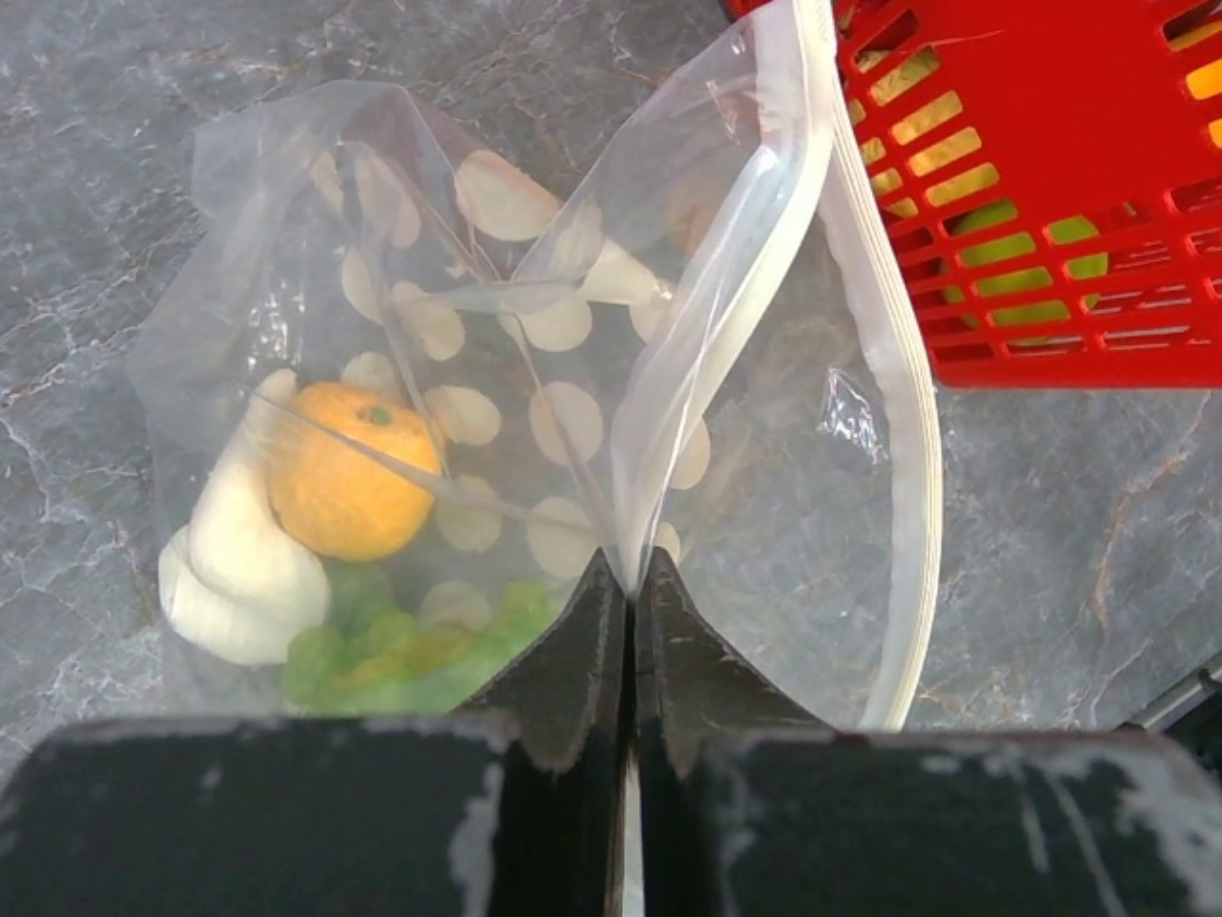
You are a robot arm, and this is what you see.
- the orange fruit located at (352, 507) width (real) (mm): 59
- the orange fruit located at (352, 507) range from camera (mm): 282
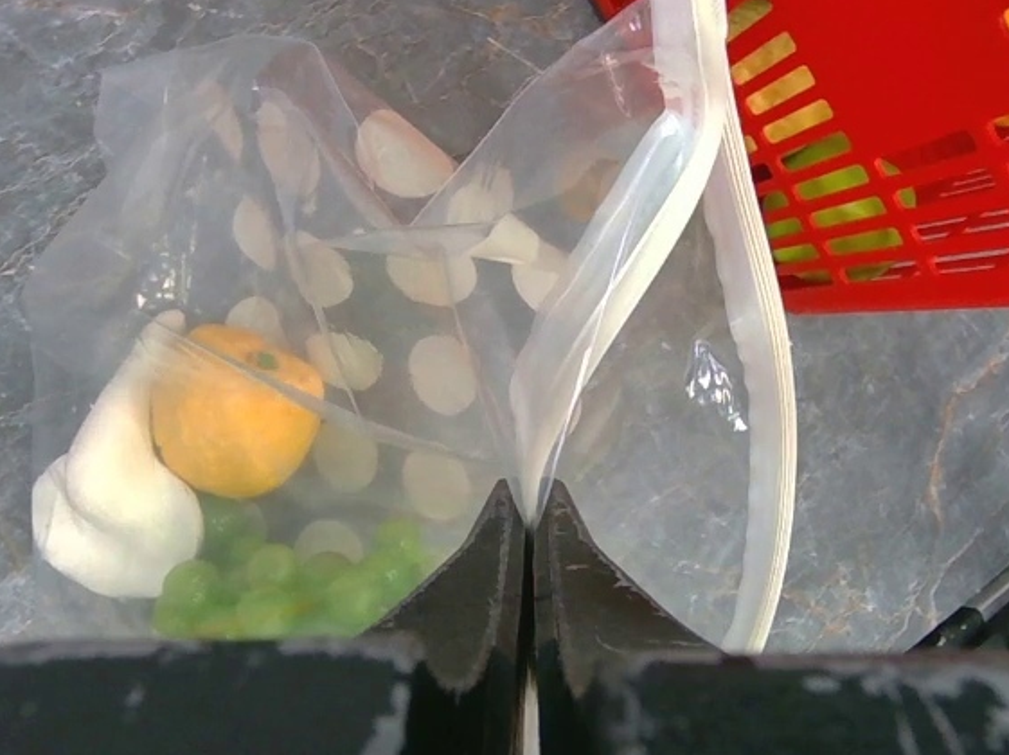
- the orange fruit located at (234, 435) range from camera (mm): 280
